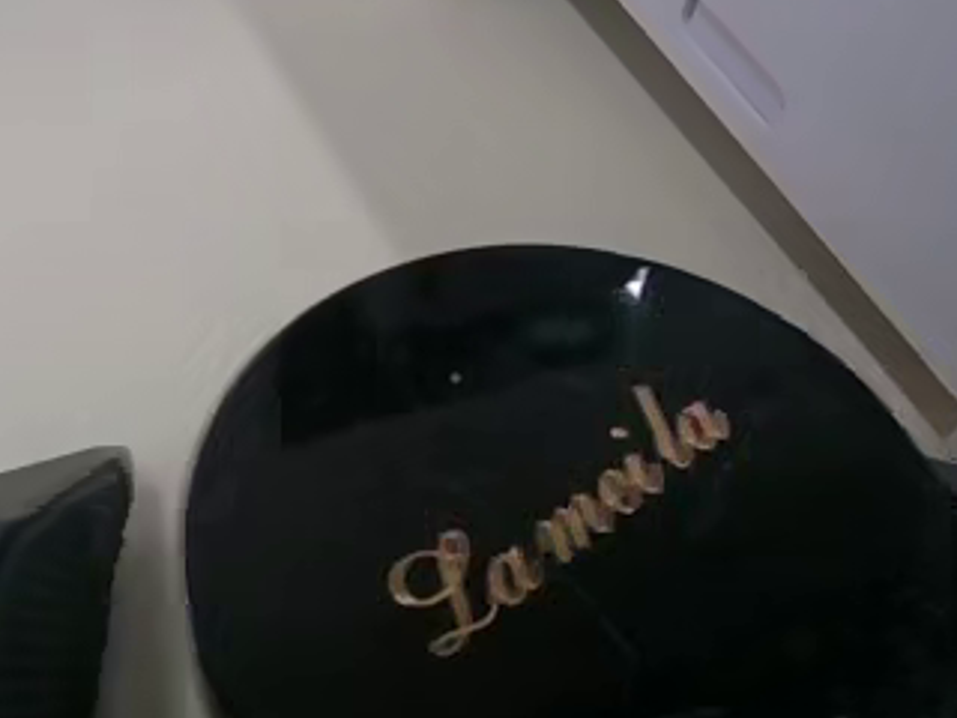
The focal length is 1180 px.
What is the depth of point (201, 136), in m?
0.145
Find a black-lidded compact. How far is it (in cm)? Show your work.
Pixel: (566, 557)
Edge pixels: (200, 660), (951, 602)
Size in pixels = √((951 − 200)² + (660 − 602)²) = 753 px
Real size ≈ 4.5 cm
Distance = focal length × real size / size in pixels = 1180 × 4.5 / 753 = 7.1 cm
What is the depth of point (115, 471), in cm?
9.5
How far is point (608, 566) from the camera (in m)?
0.072
